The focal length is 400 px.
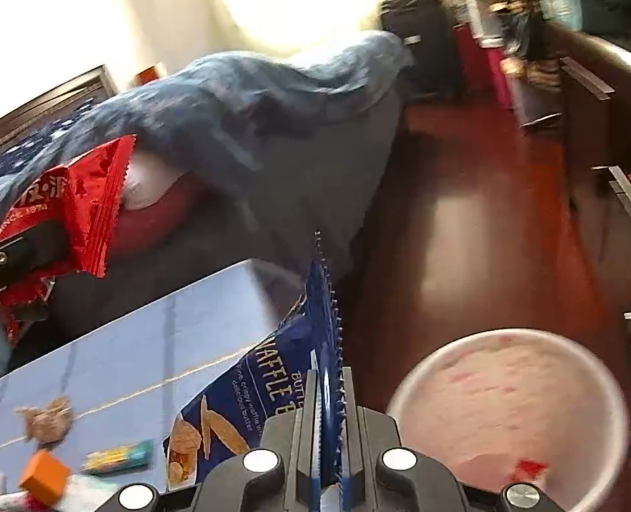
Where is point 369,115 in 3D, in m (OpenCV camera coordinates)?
(0.188, -0.500, 1.352)

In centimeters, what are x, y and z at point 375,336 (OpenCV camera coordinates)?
(15.6, 21.1, 102.2)

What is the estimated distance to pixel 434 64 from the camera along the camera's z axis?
2.326 meters

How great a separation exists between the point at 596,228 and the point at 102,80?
10.478ft

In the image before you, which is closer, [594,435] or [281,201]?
[594,435]

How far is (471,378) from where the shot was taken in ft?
1.335

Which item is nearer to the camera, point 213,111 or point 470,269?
point 213,111

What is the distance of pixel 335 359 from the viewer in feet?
0.334

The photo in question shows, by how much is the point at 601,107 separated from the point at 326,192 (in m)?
0.680

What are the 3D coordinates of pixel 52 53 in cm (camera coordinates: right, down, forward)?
(-190.3, -149.5, 216.5)

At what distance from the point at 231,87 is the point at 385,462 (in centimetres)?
65.1

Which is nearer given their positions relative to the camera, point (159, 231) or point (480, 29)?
point (159, 231)

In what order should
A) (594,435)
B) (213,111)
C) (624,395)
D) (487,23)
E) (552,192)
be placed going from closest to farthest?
(594,435) < (213,111) < (624,395) < (552,192) < (487,23)

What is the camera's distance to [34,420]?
0.322 m

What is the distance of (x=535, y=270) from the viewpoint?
3.345 feet

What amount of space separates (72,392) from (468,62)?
2.696m

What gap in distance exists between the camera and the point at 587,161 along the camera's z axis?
86.1 centimetres

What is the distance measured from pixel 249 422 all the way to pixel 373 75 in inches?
55.73

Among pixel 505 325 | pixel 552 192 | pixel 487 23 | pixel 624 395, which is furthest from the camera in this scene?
pixel 487 23

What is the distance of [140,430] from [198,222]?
13.98 inches

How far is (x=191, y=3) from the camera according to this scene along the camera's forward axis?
2756 millimetres

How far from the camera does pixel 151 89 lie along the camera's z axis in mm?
537

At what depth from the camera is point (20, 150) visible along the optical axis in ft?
5.768
